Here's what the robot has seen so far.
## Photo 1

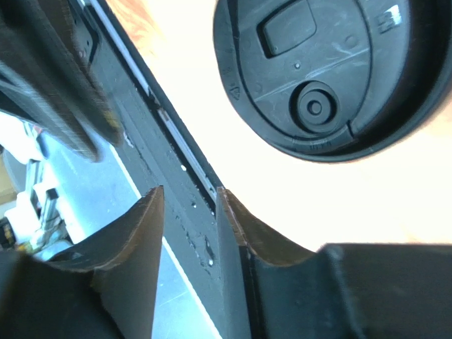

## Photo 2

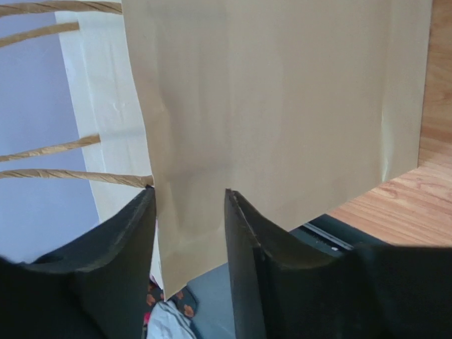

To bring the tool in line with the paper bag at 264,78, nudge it right.
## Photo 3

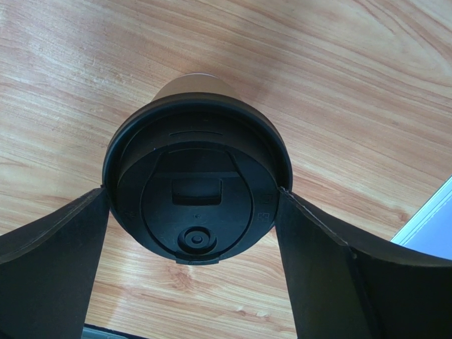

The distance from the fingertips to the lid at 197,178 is 0.8 inches.
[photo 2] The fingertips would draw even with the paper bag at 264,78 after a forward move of 2.9 inches.
